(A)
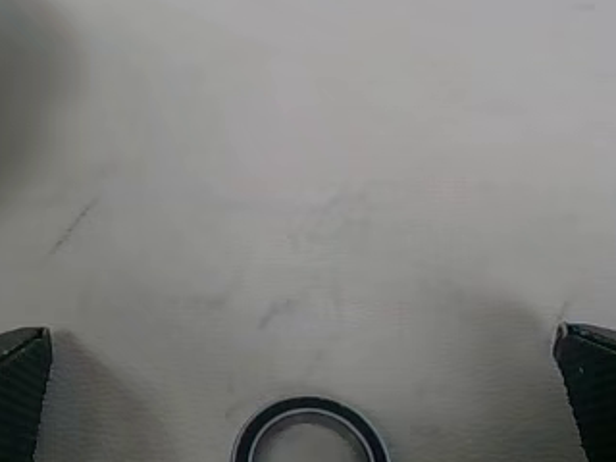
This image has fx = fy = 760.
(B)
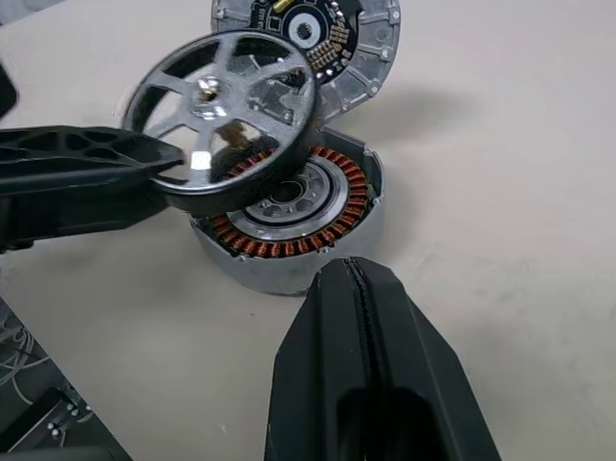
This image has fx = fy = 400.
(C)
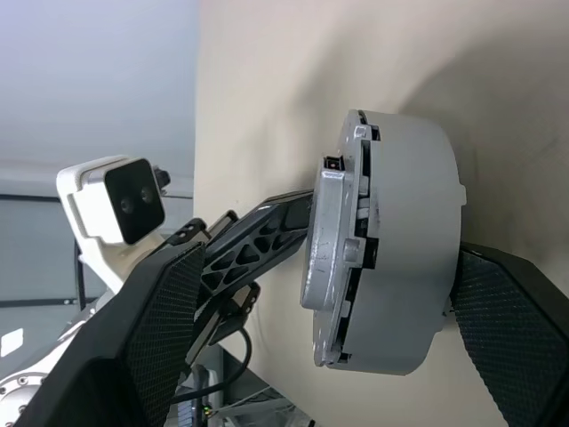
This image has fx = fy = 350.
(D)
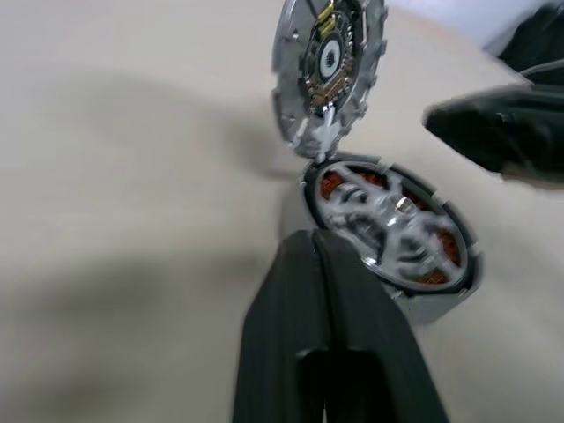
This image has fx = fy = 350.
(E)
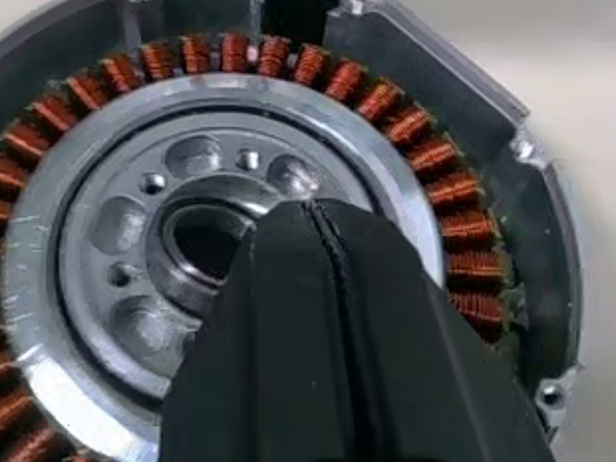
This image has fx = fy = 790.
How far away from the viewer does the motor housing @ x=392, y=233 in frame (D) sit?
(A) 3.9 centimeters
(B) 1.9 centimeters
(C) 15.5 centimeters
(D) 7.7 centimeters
C
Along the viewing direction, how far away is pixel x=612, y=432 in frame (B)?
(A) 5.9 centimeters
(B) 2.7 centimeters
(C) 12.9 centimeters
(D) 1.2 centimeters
C
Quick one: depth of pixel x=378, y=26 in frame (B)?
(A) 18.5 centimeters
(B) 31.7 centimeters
A
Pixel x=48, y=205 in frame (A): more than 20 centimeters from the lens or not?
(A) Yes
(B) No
B
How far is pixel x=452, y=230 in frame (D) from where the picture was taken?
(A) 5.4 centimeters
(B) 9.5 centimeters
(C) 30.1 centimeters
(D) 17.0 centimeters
D
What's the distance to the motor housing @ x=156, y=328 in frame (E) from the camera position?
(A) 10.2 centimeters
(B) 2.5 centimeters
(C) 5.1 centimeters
A
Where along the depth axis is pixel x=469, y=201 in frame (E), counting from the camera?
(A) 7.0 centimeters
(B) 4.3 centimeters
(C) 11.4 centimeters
C
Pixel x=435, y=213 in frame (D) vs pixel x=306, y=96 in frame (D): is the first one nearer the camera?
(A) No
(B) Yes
A
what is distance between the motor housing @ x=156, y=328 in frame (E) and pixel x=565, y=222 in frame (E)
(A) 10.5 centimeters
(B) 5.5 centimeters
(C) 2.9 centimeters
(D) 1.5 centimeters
B
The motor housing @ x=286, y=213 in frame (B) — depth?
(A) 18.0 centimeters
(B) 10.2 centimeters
A
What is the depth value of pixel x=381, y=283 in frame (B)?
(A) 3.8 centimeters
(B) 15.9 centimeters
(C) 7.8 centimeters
C
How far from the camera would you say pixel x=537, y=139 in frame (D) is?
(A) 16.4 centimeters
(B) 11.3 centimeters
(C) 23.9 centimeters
B
